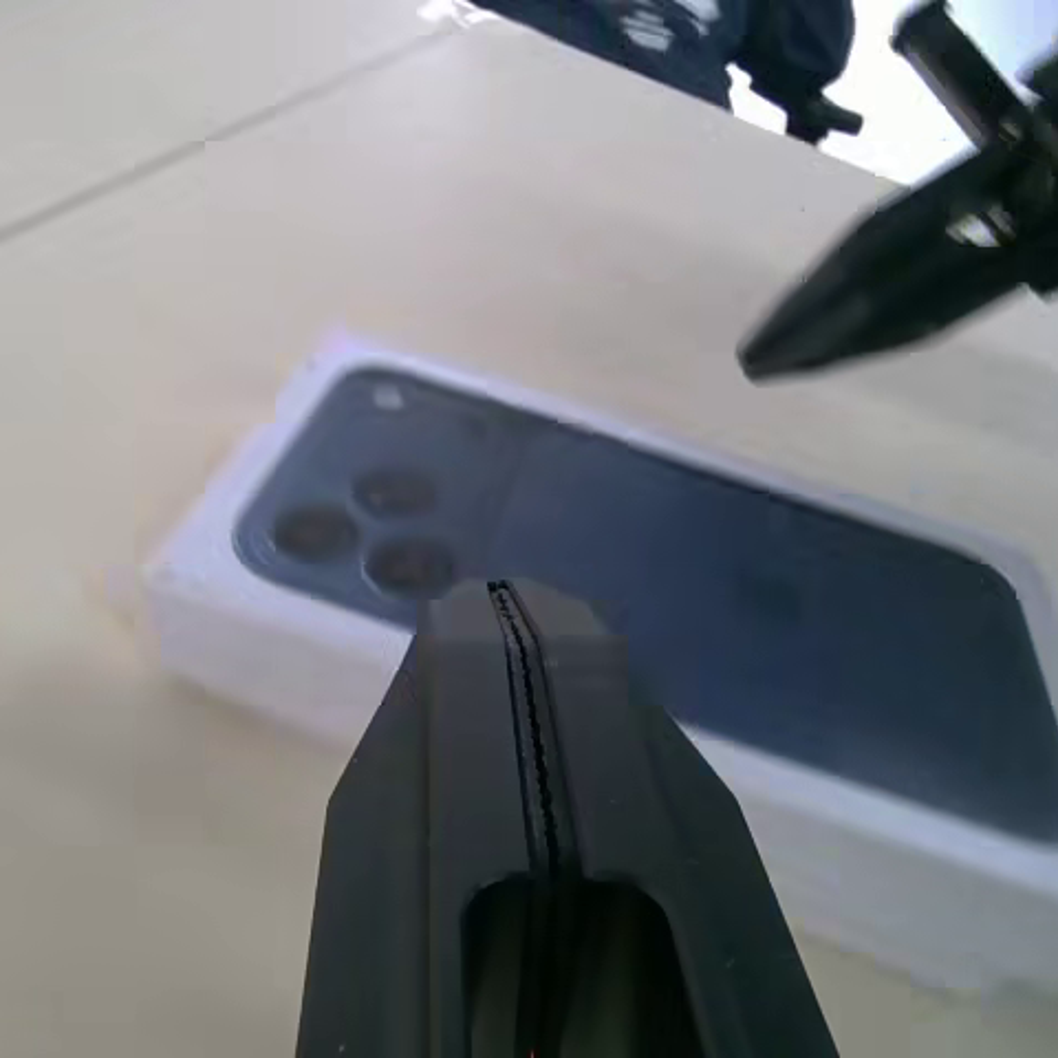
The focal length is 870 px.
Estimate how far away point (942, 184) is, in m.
0.193
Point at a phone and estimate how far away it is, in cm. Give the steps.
Position in the image: (765, 600)
Endpoints: (282, 458), (1051, 715)
Apparent span = sqrt((1051 - 282)^2 + (715 - 458)^2) = 811 px
Physical span: about 15.4 cm
Distance from the camera = focal length * physical span / apparent span = 870 * 15.4 / 811 = 16.5 cm
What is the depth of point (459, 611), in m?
0.085
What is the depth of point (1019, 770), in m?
0.148
